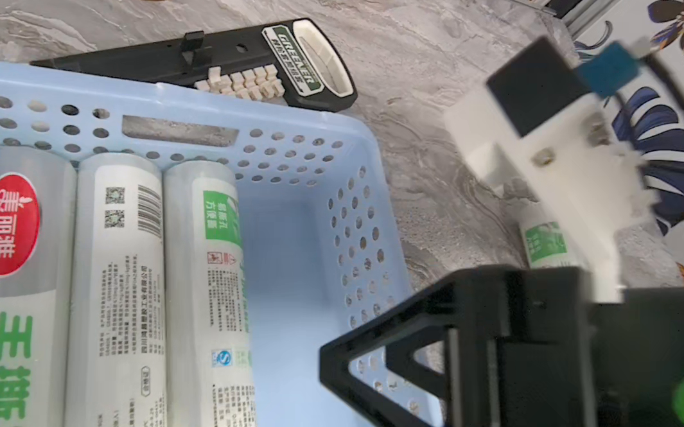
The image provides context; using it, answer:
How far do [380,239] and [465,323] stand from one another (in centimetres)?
16.6

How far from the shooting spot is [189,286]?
24.3 centimetres

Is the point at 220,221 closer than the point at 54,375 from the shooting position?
No

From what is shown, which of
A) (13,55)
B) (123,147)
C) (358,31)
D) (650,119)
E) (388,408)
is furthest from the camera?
(650,119)

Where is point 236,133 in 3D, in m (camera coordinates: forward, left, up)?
(0.278, 0.069, 0.047)

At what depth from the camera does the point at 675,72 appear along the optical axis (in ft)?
2.36

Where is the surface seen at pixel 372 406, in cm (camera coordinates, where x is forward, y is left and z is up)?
(15.7, -1.1, -6.8)

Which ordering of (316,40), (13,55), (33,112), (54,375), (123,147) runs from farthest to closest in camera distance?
(316,40)
(13,55)
(123,147)
(33,112)
(54,375)

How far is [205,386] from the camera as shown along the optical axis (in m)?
0.22

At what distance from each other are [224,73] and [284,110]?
0.11 meters

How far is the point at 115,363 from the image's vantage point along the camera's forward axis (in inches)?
8.30

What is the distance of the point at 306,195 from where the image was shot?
337 millimetres

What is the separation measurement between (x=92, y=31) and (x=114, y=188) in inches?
6.24

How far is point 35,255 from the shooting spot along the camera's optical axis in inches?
8.32

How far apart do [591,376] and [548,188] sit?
2.55 inches

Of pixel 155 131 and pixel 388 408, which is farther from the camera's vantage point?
pixel 155 131

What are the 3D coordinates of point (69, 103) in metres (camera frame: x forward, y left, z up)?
(0.219, 0.142, 0.052)

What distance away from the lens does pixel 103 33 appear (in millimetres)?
337

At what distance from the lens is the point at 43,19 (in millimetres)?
318

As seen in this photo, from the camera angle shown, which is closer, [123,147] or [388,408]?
[388,408]

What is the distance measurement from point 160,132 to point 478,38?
1.649 ft

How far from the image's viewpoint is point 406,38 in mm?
541

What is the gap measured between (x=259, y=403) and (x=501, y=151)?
0.20m
